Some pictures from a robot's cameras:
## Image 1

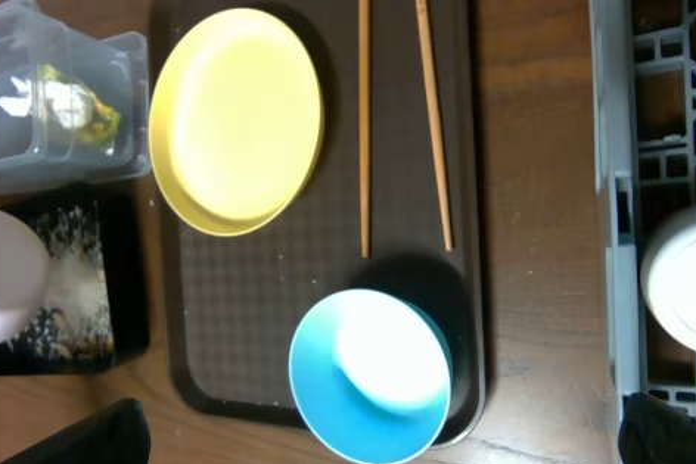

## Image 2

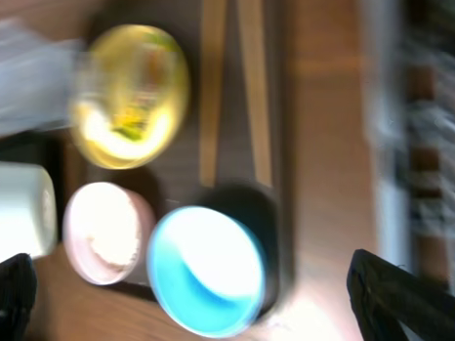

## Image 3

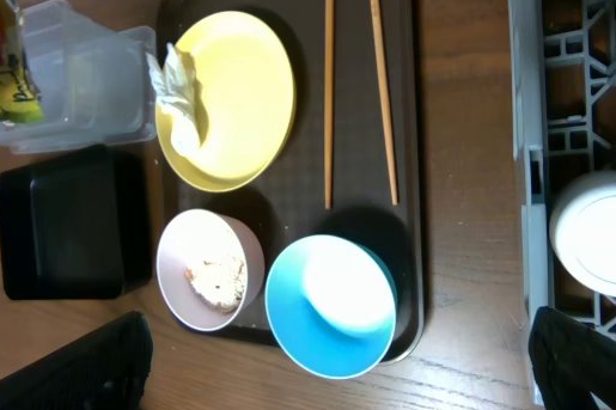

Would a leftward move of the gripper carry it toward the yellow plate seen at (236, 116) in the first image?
Yes

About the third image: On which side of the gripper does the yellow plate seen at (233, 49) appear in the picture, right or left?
Left

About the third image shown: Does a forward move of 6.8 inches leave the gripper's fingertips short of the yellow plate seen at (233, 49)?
Yes

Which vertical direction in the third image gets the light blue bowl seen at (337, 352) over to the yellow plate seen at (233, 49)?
Up

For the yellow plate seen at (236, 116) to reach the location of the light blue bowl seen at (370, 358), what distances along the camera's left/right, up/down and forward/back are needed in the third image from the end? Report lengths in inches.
4.5 inches to the right; 7.8 inches down; 1.7 inches back

